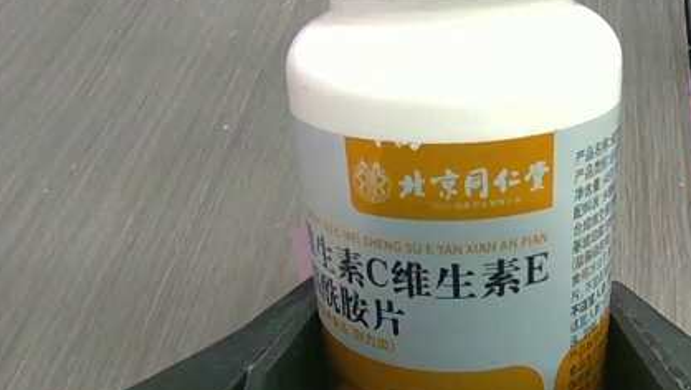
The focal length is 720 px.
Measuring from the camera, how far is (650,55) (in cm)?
45.5

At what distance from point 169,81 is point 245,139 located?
8.4cm

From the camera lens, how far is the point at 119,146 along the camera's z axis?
0.473 meters

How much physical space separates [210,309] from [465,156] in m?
0.311

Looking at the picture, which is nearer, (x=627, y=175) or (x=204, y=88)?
(x=627, y=175)

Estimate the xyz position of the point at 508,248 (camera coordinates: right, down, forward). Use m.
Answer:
(0.022, 0.007, 0.092)

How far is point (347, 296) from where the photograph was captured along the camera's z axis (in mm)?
104

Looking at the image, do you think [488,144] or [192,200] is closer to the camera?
[488,144]

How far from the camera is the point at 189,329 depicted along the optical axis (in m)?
0.375

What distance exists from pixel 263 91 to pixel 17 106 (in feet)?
0.528

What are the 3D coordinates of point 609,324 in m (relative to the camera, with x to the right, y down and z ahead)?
(0.044, 0.022, 0.114)

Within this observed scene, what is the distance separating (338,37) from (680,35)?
17.60 inches

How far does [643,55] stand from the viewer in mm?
456

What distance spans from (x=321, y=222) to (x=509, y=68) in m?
0.035

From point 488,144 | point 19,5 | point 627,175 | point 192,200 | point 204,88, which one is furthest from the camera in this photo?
point 19,5

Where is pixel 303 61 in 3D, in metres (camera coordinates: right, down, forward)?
(-0.005, -0.018, 0.097)

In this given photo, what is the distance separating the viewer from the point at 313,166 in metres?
0.101

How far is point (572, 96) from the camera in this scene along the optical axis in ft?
0.286

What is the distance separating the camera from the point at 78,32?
1.841 feet

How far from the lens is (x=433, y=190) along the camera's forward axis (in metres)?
0.090

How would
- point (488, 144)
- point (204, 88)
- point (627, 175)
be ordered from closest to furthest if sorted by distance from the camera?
point (488, 144) < point (627, 175) < point (204, 88)

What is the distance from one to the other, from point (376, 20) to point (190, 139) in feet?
1.278

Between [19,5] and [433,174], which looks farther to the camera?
[19,5]
